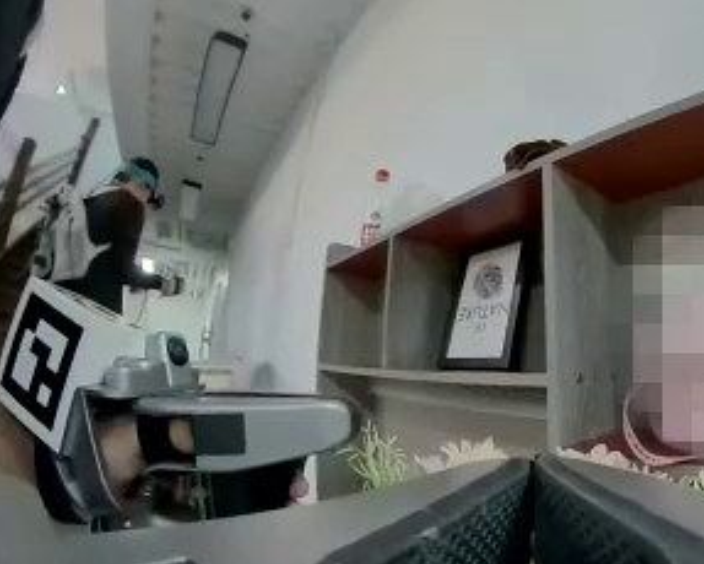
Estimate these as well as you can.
camera depth of the point at <683, 263> (centimeters) = 29.5
the point at <337, 155> camera range (centimeters) = 145.9
greater camera distance (the point at <329, 491>, the point at <280, 114>) = point at <280, 114>
the point at <614, 386> camera depth (centimeters) = 32.6
farthest of the point at <378, 60> and the point at <646, 167> = point at <378, 60>
the point at <646, 167> / the point at <614, 386> distance (centimeters) = 25.1
